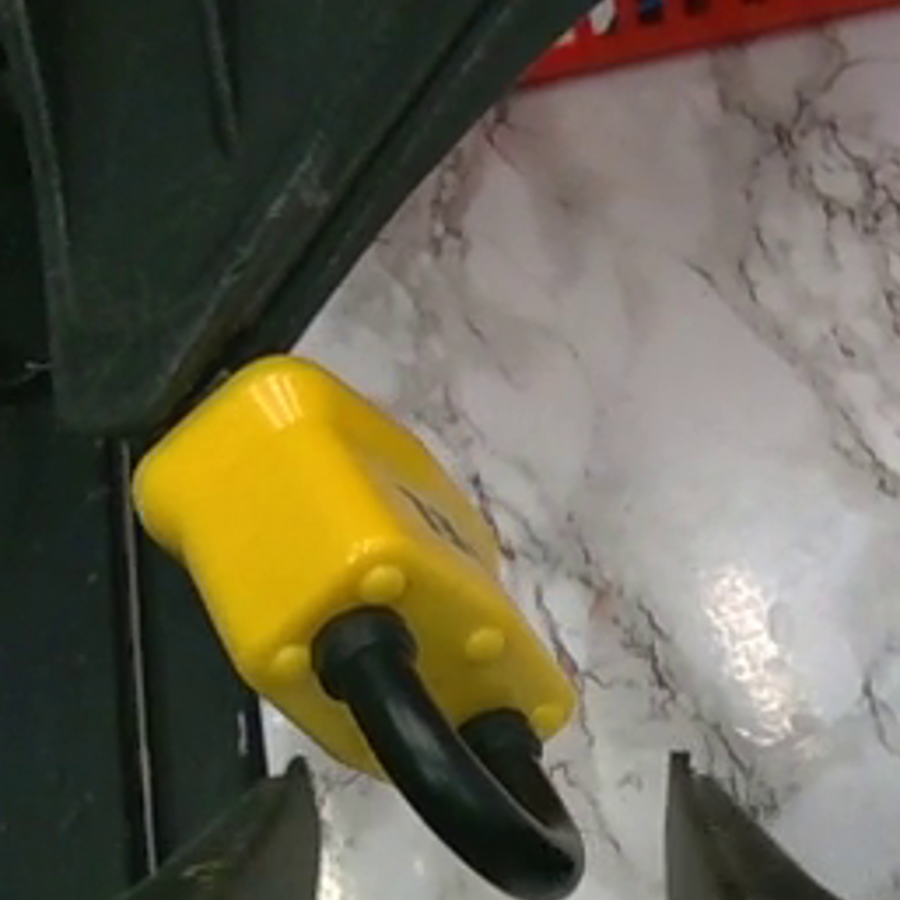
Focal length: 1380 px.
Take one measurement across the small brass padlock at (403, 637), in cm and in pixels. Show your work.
Real size ≈ 6.1 cm
Opposite edges: (193, 411), (570, 816)
Size in pixels = √((570 - 193)² + (816 - 411)²) = 553 px
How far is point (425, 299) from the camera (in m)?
0.41
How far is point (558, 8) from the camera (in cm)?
15.6
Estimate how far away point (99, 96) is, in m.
0.15
